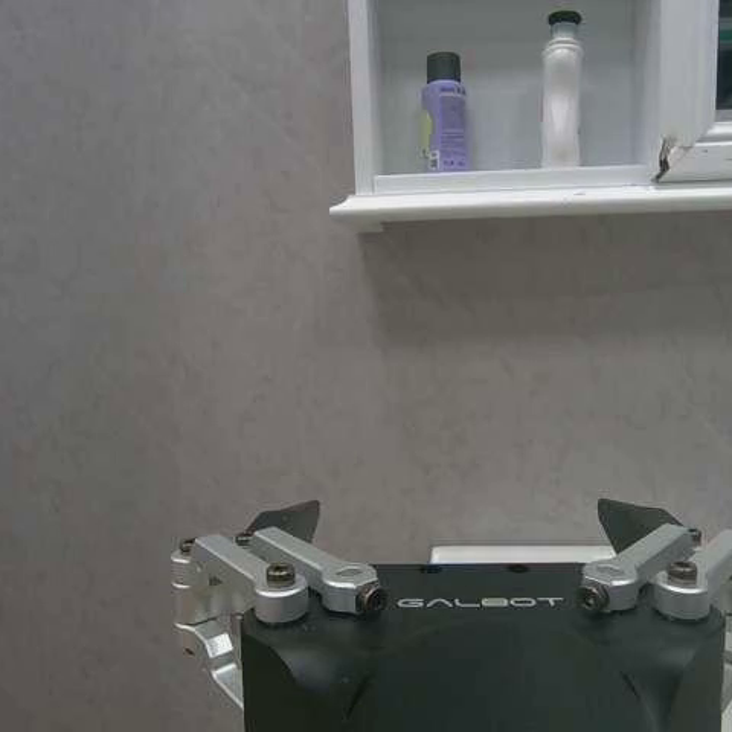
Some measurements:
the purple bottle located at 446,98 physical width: 41 mm
